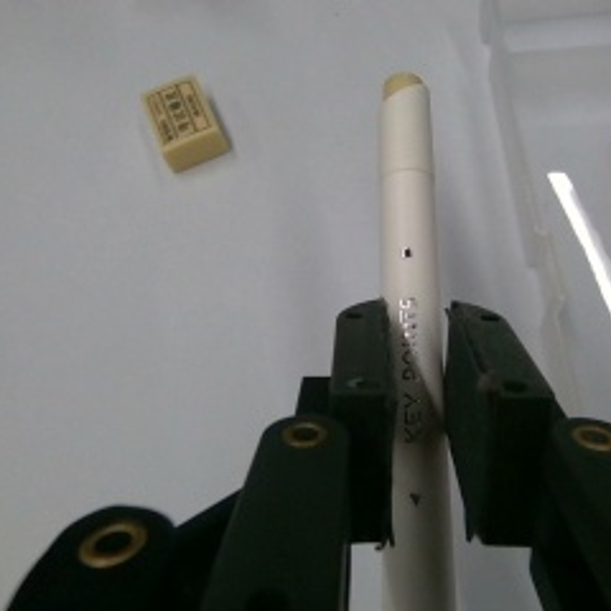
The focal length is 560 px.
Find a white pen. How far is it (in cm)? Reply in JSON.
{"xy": [418, 566], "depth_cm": 8.2}
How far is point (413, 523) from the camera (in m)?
0.08
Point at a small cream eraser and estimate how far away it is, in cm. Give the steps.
Position in the image: (184, 120)
Endpoints: (156, 133), (213, 111)
Span in the image = √((213 − 156)² + (133 − 111)²) = 61 px
True span ≈ 2.2 cm
Distance = focal length × true span ÷ span in the image = 560 × 2.2 ÷ 61 = 20.2 cm
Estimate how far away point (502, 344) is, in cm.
8.2
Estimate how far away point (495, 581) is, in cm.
14.0
